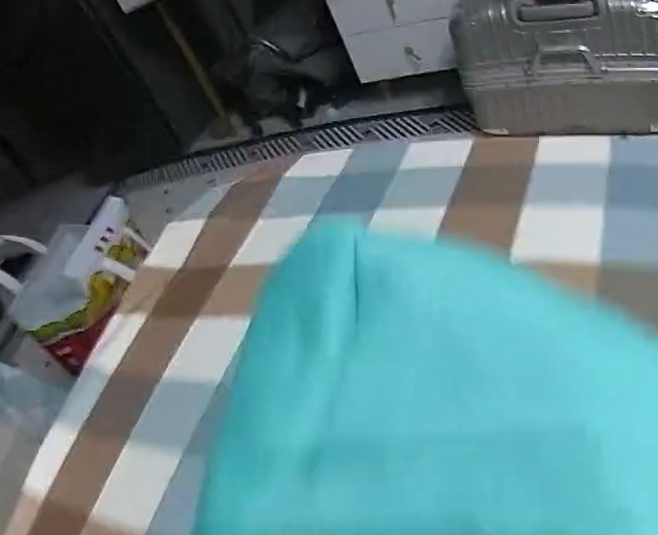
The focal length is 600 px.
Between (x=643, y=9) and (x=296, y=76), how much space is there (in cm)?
95.4

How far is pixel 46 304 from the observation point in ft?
3.208

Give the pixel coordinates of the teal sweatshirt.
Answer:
[515,461]

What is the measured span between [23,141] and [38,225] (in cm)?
35.7

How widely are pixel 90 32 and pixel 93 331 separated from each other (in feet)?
3.387

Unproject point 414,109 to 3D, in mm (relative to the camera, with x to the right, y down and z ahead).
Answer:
(210, -416, 1503)

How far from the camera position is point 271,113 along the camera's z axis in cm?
174.3

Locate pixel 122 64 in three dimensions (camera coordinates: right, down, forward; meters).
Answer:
(-0.605, -0.629, 1.628)

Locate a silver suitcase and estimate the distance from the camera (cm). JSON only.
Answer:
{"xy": [573, 55], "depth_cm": 104.0}

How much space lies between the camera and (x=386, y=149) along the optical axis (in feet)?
1.784

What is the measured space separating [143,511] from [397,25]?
1315 millimetres

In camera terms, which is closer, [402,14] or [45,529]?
[45,529]

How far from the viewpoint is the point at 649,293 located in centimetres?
31.6

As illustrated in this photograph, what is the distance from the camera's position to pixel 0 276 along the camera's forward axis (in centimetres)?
97.8

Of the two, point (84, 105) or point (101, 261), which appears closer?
point (101, 261)

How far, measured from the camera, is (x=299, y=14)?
1.608m

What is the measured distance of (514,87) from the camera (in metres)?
1.132

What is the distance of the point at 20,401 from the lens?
83.3cm

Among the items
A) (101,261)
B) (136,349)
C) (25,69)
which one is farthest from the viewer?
(25,69)
